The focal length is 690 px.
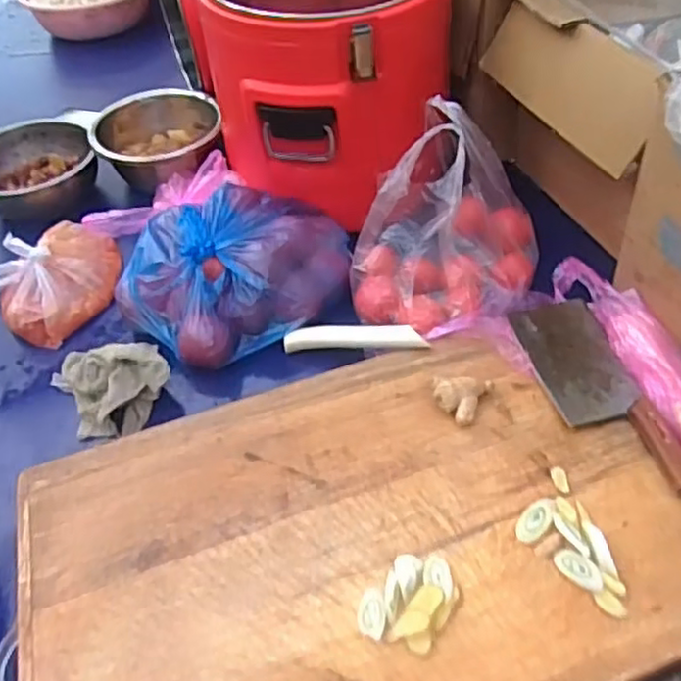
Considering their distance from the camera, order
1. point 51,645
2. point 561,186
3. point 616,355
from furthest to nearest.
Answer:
point 561,186, point 616,355, point 51,645

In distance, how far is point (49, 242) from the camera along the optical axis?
3.423 ft

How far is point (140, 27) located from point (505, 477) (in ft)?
4.925

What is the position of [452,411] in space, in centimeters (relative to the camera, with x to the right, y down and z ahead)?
(13.1, 8.2, 80.9)

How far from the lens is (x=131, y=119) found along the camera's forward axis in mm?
1203

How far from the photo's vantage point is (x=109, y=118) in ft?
3.954

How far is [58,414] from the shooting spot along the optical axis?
2.987 feet

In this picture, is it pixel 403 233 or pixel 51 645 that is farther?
pixel 403 233

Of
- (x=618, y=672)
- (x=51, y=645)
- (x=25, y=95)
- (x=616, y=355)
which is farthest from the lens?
(x=25, y=95)

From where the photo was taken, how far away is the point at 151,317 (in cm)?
94.7

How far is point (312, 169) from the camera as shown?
3.365 feet

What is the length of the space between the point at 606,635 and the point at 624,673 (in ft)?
0.110

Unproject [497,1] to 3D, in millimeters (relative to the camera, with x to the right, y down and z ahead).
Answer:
(226, -490, 977)

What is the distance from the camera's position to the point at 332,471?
0.786 m

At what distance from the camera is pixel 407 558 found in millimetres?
698

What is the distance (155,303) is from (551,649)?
0.636m

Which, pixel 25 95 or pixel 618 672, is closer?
pixel 618 672

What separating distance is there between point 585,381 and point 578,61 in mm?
401

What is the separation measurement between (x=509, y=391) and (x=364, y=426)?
0.183 meters

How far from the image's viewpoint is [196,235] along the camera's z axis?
3.103ft

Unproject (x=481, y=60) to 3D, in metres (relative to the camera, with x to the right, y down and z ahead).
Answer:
(0.216, -0.428, 1.037)

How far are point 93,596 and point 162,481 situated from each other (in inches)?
5.24
